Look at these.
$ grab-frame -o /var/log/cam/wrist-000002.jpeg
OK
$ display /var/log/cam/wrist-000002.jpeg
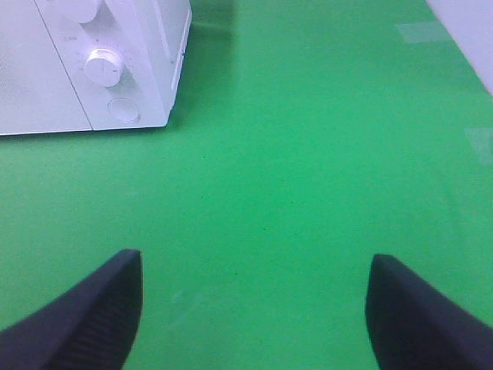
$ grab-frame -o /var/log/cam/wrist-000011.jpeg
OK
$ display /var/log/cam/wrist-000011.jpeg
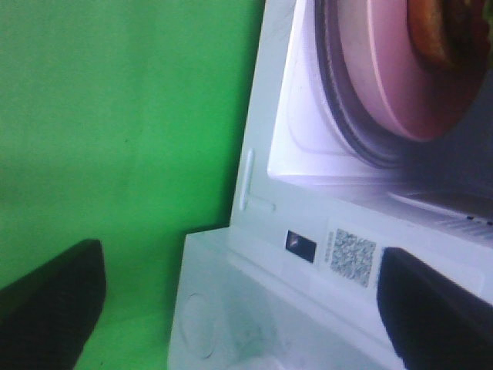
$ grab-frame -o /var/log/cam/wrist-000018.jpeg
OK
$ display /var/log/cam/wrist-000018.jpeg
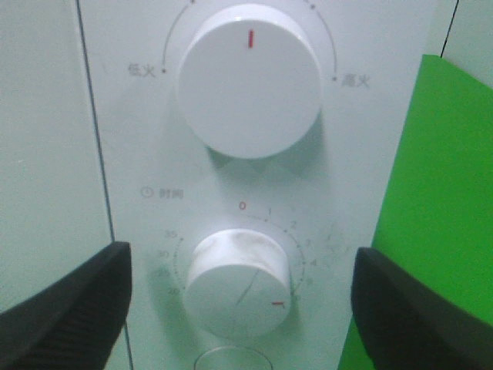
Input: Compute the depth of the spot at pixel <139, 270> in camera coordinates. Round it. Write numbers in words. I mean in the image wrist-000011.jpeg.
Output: Twenty-four centimetres.
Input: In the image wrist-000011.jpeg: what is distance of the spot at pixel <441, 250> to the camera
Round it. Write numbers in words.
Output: Sixteen centimetres.
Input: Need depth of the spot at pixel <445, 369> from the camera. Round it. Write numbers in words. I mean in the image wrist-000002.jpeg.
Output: Eight centimetres.
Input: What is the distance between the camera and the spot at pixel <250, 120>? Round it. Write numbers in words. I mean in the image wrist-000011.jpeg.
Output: Twenty-five centimetres.
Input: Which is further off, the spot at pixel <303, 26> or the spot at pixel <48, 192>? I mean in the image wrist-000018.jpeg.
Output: The spot at pixel <48, 192>.
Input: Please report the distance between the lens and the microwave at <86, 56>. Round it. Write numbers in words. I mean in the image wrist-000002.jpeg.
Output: Forty-five centimetres.
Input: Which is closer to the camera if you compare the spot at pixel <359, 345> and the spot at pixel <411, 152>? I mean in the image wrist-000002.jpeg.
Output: The spot at pixel <359, 345>.
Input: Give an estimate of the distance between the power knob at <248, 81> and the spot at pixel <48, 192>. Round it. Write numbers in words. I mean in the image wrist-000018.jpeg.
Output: Eight centimetres.
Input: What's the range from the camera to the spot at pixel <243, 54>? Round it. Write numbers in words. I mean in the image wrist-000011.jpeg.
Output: Twenty-six centimetres.
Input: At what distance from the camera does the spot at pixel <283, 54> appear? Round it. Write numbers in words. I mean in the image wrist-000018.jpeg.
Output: Nine centimetres.
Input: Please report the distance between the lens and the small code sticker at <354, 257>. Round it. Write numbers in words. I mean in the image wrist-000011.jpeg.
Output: Nineteen centimetres.
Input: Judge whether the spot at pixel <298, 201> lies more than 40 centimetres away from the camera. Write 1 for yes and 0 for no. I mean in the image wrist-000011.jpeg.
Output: 0
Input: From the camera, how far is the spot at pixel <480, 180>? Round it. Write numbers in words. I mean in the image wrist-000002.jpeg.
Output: Forty-five centimetres.
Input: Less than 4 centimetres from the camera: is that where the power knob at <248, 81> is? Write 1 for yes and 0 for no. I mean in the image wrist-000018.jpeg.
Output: 0
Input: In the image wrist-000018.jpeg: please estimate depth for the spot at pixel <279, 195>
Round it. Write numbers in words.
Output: Thirteen centimetres.
